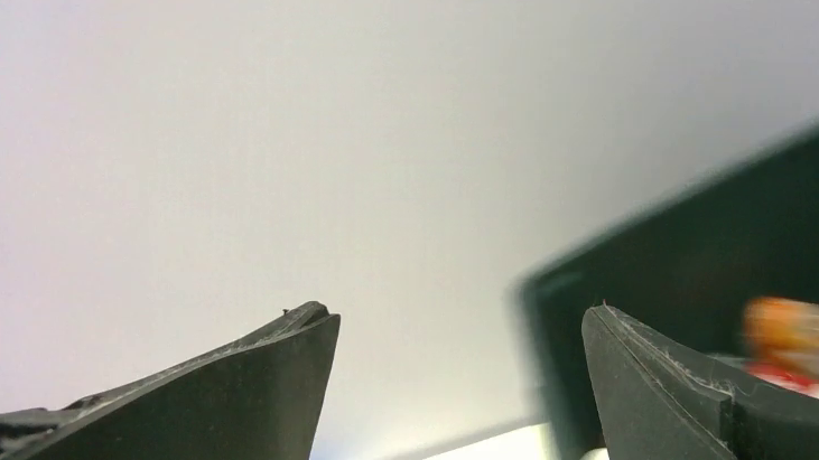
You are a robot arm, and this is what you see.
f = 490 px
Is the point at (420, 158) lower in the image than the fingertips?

no

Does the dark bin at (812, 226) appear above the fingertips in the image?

yes

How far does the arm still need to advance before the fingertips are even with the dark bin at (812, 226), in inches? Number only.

6.7

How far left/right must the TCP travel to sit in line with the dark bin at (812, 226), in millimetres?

right by 267

